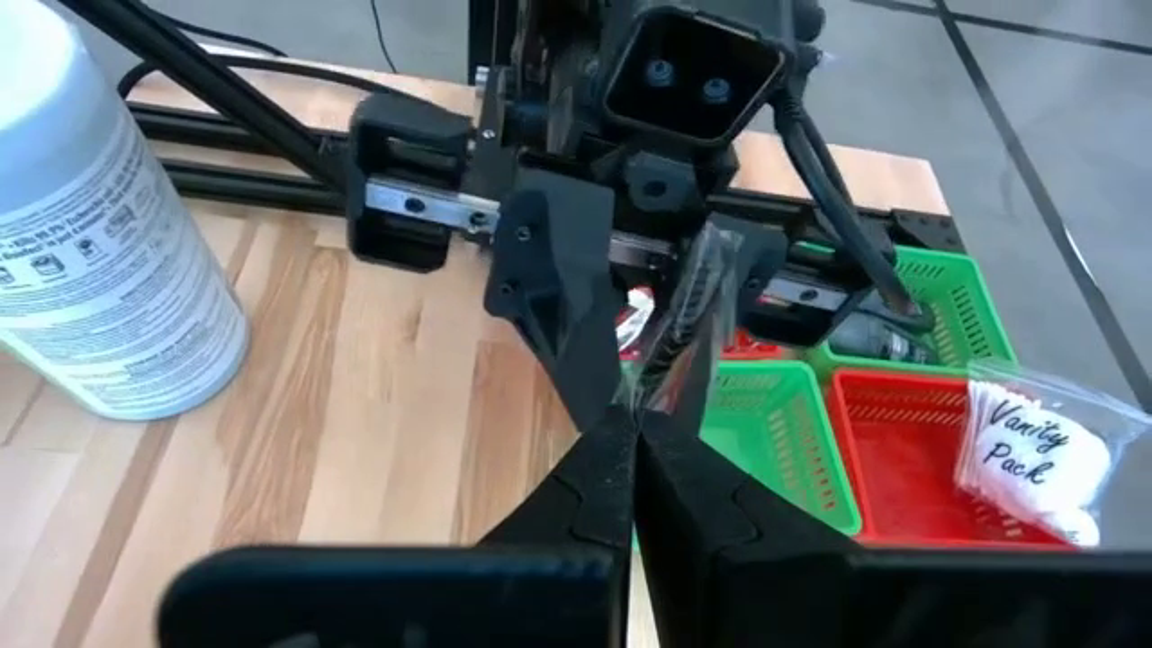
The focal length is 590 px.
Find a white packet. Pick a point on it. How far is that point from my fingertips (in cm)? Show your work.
Where the fingertips would meet: pixel (634, 426), depth: about 10.9 cm
White packet: pixel (1050, 431), depth: about 35.5 cm
Ahead = object depth - fingertip depth = 35.5 - 10.9 = 24.6 cm
Right of the fingertips: about 27.9 cm
Down from the fingertips: about 4.5 cm
Distance = sqrt(ahead^2 + right^2 + down^2) = sqrt(24.6^2 + 27.9^2 + 4.5^2) = 37.5 cm
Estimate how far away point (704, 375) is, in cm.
15.4
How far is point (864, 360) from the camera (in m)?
0.402
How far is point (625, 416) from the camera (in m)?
0.099
